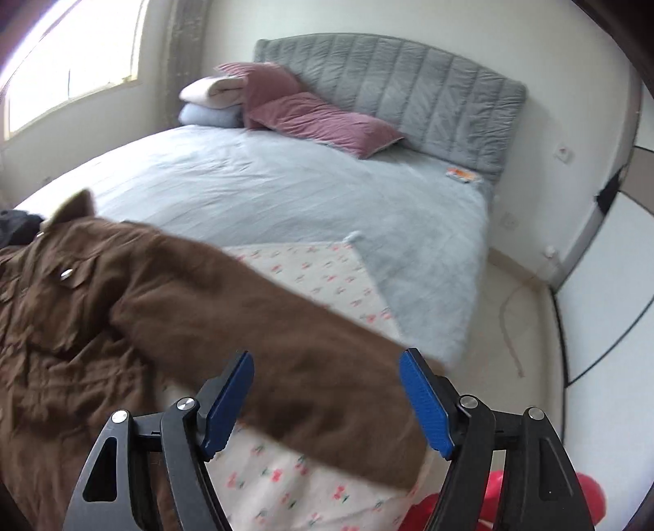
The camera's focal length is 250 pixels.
How much larger is the depth of the point at (279, 248) than that of the point at (332, 469) (millimetres)? Answer: Approx. 229 millimetres
From the camera, how far is the grey sheet seen at (286, 192) (millimetres)? Answer: Approx. 581 millimetres
what is distance between the grey sheet seen at (286, 192) and the grey headboard seen at (409, 98)
Report lengths in millimetres. Answer: Approx. 954 millimetres
Depth estimate for the grey headboard seen at (409, 98), please. Report lengths in millimetres. Answer: Approx. 964 millimetres
is the point at (246, 484) closer than 100 millimetres to the camera
True or false? Answer: False
What distance is the point at (211, 363) from the camera at (millimetres)? Answer: Approx. 214 millimetres
Please determine how far apart the point at (194, 184) and the point at (198, 162) are. Report lengths in millimetres. Answer: Approx. 201 millimetres
